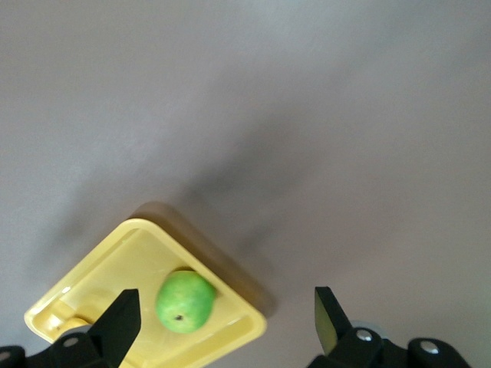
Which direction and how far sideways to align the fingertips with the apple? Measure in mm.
left: 69
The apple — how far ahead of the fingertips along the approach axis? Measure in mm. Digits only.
212
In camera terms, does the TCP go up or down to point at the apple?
down
